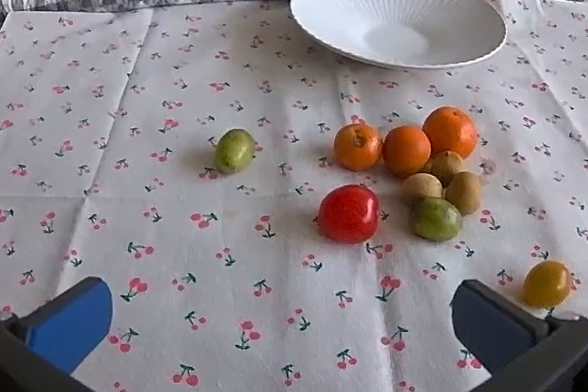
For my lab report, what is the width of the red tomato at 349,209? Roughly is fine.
4 centimetres
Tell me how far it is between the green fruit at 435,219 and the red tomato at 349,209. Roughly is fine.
5 centimetres
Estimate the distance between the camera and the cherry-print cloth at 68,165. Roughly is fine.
38 centimetres
